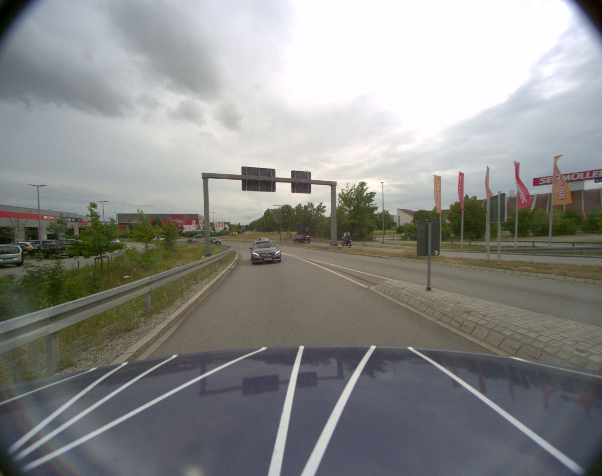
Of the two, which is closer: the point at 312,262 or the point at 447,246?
the point at 312,262

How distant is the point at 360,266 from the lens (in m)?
10.6

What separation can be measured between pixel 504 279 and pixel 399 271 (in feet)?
10.5

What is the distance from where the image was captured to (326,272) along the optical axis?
945 centimetres

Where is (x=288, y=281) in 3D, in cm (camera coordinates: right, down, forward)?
(-52, 157, 807)

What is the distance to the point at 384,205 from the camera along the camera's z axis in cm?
2838

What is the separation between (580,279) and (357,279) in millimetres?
6285

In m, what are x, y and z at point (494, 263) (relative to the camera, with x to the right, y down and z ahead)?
(8.41, 1.02, 9.26)

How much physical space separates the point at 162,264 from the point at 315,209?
35508mm

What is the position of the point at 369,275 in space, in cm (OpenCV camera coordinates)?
(268, 141, 847)

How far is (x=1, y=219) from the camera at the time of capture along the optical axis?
33495 millimetres

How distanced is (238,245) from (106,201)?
75.3 ft

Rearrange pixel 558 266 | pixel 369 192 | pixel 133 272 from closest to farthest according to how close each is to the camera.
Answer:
1. pixel 558 266
2. pixel 133 272
3. pixel 369 192

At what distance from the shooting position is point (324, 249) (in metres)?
20.9

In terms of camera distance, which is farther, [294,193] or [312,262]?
[294,193]

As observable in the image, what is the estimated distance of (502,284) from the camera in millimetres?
6355

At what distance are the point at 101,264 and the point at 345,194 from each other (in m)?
33.5

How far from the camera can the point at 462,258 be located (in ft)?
40.7

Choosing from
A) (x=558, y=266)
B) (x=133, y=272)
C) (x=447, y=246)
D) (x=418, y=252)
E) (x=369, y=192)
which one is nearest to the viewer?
(x=418, y=252)

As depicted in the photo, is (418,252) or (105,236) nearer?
(418,252)

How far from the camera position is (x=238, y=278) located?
938 centimetres

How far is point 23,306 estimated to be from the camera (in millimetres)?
6167

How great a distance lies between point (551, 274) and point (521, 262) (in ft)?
13.1
